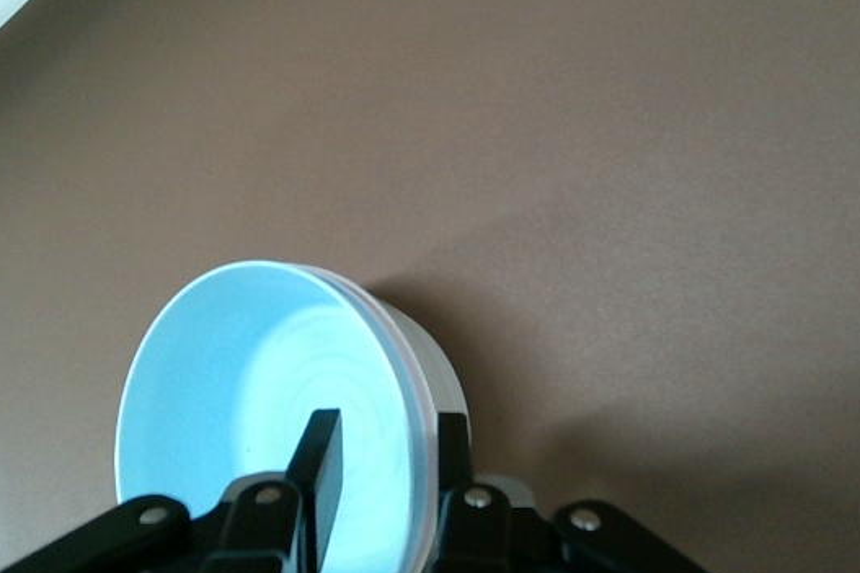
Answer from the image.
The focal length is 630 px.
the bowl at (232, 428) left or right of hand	left
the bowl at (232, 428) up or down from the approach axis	down
